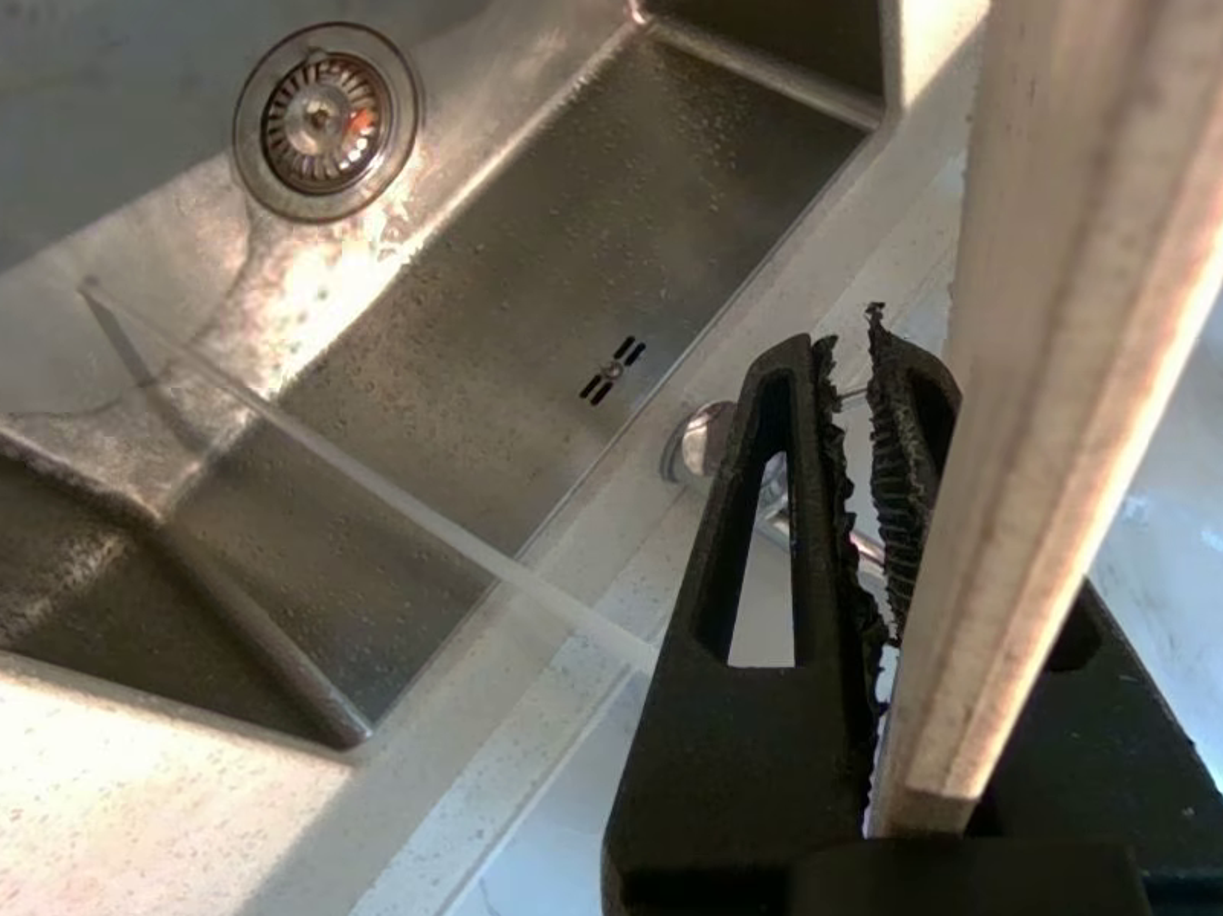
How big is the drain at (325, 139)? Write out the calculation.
True size ≈ 11.2 cm
Endpoints: (325, 25), (325, 220)
Size in the image = 220 - 25 = 195 px
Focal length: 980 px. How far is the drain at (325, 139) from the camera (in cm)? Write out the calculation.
Depth = focal length · true size / size in the image = 980 · 11.2 / 195 = 56.3 cm
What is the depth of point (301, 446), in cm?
59.0
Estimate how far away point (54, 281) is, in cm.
47.7
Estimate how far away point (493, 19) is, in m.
0.62
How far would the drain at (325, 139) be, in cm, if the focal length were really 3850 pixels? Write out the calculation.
Depth = focal length · true size / size in the image = 3850 · 11.2 / 195 = 221.1 cm
